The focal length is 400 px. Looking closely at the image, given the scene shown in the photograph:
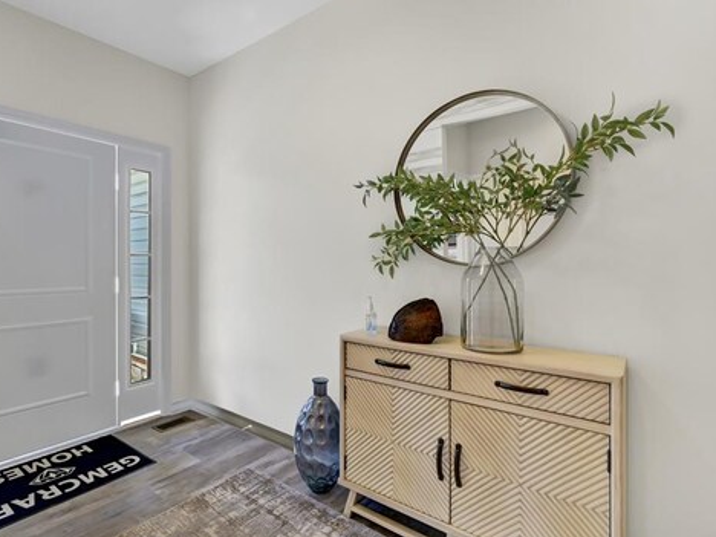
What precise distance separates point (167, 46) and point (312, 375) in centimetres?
252

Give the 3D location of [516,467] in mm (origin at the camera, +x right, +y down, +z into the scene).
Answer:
(557, 720, 1554)

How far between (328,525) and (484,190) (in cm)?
170

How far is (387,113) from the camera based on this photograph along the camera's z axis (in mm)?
2215

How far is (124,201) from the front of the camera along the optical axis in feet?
9.20

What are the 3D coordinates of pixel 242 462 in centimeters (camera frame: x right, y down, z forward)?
(-73, 120, 243)

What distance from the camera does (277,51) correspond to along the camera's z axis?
2.65 meters

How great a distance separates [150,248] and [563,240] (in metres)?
2.77

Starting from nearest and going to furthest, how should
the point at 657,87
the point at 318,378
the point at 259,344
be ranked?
1. the point at 657,87
2. the point at 318,378
3. the point at 259,344

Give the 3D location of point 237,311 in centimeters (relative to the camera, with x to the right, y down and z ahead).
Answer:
(-91, 32, 292)

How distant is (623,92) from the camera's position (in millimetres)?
1651

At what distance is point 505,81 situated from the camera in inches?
73.9

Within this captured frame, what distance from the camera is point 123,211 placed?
2793 mm

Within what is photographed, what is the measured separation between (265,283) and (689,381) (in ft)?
7.09

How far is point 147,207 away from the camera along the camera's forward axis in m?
2.98

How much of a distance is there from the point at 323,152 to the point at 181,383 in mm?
2219

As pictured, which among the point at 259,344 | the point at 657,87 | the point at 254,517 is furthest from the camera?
the point at 259,344

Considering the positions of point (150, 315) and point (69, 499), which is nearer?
point (69, 499)

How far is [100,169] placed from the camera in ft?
8.69

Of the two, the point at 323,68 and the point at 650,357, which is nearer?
the point at 650,357

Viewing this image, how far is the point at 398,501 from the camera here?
1.83 m

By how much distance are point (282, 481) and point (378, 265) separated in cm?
134

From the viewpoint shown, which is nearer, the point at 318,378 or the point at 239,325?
the point at 318,378
